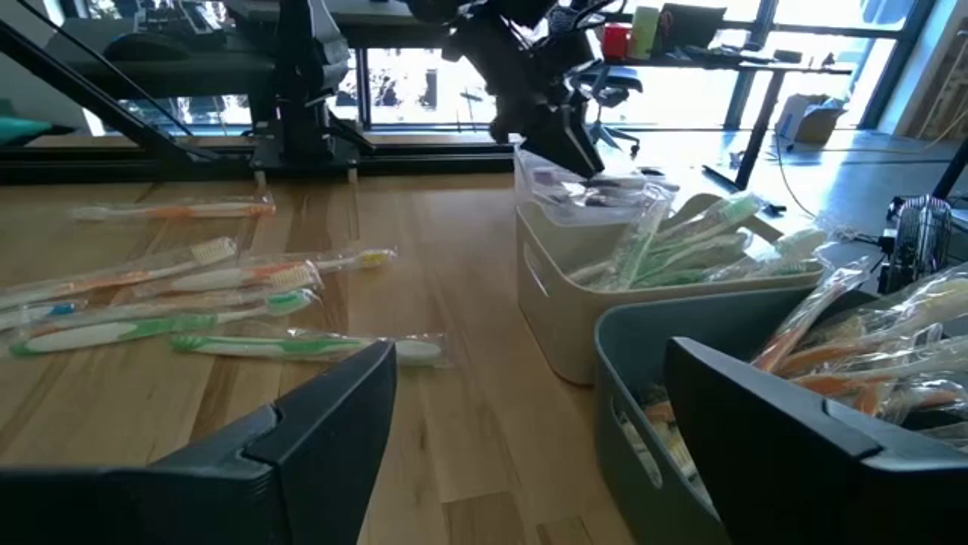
Prompt: Would you say the toothbrush at [106, 333] is less than 0.2 m from the gripper's fingertips?
Response: no

Prompt: how far forward must the claw go to be level with the beige bin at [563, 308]
Answer in m. Number only.
Response: 0.180

Prompt: am I lined up on the beige bin to within 0.04 m
Response: no

